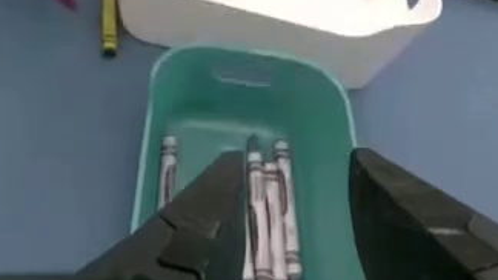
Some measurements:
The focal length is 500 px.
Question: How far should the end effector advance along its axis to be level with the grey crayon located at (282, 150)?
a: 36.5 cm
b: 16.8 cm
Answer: b

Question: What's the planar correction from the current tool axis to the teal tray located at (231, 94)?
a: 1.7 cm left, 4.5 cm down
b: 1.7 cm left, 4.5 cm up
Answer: a

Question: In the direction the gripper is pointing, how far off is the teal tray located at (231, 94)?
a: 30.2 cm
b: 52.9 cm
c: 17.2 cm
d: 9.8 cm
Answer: c

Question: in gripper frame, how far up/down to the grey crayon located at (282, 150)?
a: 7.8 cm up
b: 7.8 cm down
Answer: b

